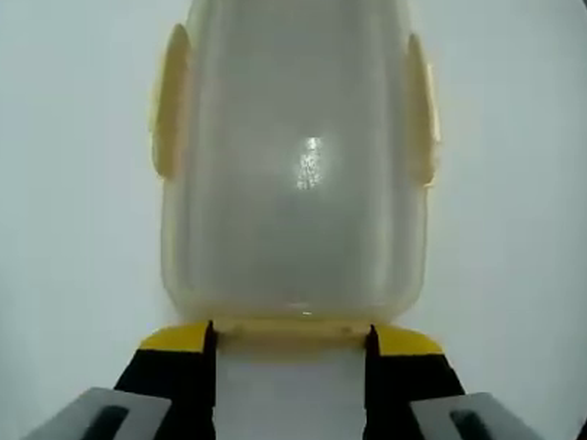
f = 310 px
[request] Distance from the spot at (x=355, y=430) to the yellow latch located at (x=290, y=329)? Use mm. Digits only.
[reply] 75
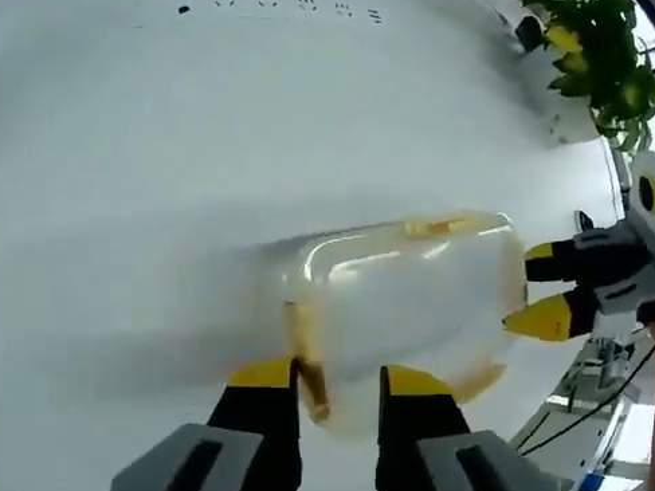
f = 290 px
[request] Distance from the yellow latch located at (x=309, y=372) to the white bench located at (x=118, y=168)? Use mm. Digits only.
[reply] 172
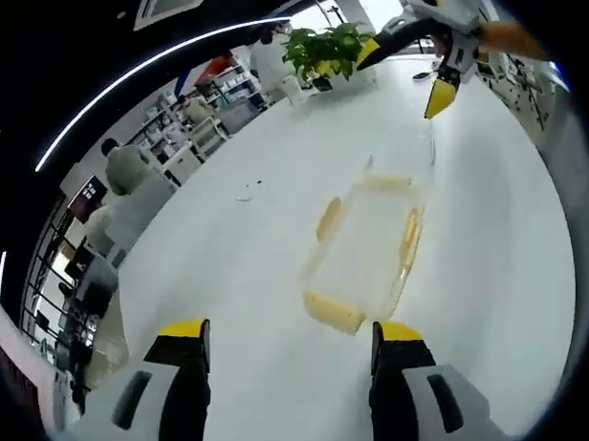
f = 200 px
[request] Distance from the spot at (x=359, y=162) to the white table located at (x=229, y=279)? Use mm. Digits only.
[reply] 286
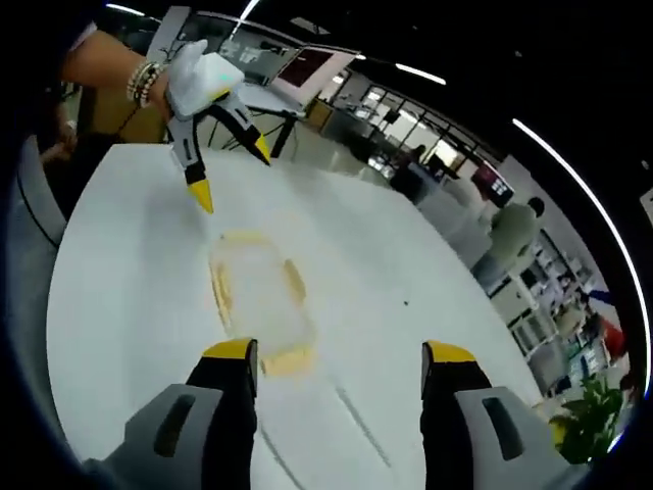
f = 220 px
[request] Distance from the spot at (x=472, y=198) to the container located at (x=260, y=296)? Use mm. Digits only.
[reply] 2397
